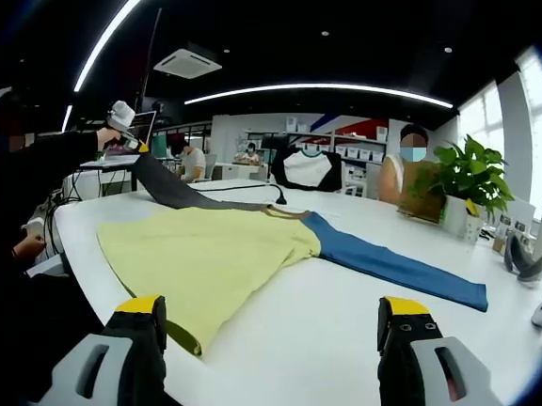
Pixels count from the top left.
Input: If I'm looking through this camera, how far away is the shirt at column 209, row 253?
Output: ~10.7 inches
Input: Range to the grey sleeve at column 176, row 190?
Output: ~21.5 inches
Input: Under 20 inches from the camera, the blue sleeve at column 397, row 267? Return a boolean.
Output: true
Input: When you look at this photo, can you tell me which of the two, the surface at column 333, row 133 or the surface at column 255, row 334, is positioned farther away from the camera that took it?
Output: the surface at column 333, row 133
